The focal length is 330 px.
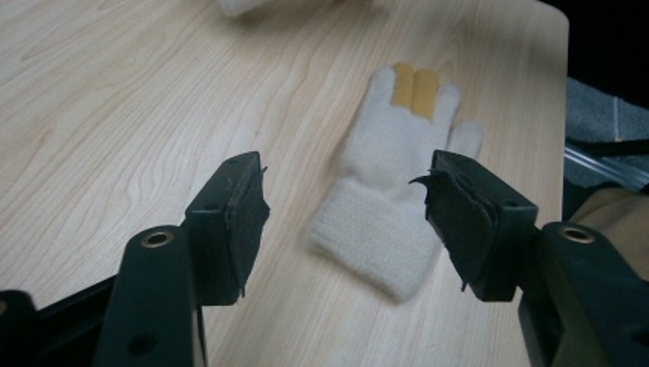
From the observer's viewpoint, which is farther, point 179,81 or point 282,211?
point 179,81

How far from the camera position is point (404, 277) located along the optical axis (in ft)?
0.647

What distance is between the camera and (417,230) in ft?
0.690

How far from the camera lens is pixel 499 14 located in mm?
384

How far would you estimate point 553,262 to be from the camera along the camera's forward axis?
6.5cm

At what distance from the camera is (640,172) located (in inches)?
43.09

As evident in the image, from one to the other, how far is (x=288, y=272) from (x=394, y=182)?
89mm

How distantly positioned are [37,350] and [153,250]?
0.083ft

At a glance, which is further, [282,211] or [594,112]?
[594,112]

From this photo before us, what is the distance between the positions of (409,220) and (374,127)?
0.072 metres

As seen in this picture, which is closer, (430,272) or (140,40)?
(430,272)

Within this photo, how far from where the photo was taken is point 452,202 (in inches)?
3.68

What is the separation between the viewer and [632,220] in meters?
0.267

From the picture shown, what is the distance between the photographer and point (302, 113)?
26.2cm

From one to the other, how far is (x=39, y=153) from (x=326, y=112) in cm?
19.8

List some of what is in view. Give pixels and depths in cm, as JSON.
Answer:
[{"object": "glove", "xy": [391, 161], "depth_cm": 22.4}]

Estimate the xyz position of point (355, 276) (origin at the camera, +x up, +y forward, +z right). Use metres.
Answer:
(-0.057, 0.205, 0.019)

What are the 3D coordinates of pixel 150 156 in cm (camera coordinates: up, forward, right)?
(1.8, 22.3, -11.7)
